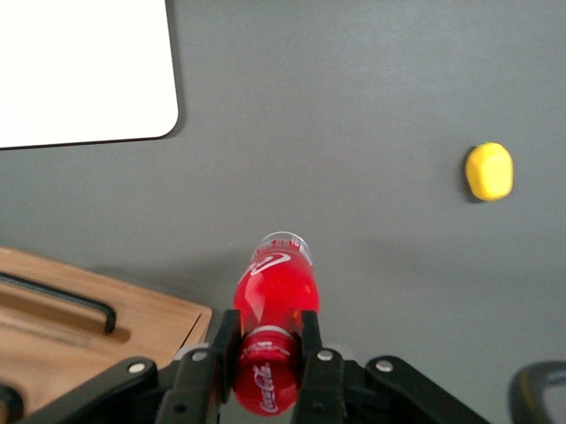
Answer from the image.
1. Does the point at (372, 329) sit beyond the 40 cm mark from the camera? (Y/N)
Y
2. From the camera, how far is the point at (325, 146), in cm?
48.6 cm
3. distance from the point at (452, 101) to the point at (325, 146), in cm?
18.8 cm
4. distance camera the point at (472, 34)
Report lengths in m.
0.457 m
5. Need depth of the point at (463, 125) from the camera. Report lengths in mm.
481 mm
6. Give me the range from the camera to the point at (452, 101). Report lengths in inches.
18.7 in
